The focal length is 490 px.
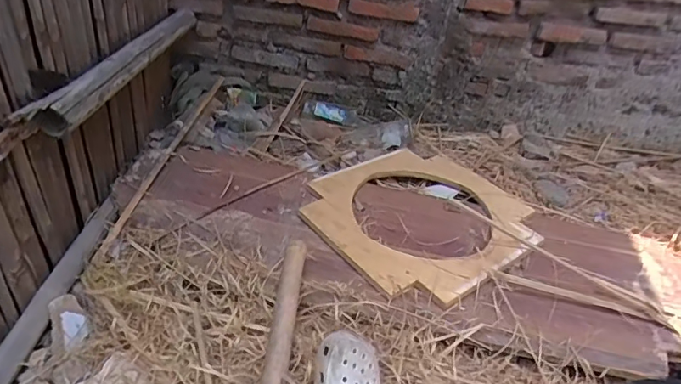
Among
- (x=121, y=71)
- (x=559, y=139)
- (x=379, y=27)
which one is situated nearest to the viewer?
(x=121, y=71)

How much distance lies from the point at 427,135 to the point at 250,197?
63.3 centimetres

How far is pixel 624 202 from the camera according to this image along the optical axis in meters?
1.363

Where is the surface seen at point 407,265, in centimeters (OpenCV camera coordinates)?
(13.5, 14.9, 100.1)

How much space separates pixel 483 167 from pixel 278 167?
56.0 cm

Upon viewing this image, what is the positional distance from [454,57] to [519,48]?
0.199 meters

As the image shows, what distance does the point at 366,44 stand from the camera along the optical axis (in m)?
1.444

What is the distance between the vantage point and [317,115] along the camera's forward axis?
152.6cm

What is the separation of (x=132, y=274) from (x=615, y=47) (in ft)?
4.948

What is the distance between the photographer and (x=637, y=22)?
149.9cm

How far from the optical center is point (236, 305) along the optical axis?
0.875m

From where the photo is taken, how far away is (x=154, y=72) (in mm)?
1306

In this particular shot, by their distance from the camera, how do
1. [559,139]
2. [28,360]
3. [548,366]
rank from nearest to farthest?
[28,360] → [548,366] → [559,139]

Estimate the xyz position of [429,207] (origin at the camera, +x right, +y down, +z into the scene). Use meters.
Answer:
(0.211, 0.037, 1.178)

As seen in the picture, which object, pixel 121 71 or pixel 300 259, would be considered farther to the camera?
pixel 121 71

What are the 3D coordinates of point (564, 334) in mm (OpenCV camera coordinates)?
(410, 260, 905)

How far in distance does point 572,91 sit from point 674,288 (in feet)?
2.471

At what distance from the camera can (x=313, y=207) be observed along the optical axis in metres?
1.103

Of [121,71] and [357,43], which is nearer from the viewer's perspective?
[121,71]

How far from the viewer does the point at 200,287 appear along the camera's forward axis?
90.3cm

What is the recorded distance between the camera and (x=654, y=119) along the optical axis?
5.377 ft

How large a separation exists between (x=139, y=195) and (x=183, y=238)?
0.191 metres

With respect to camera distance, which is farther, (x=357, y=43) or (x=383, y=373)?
(x=357, y=43)
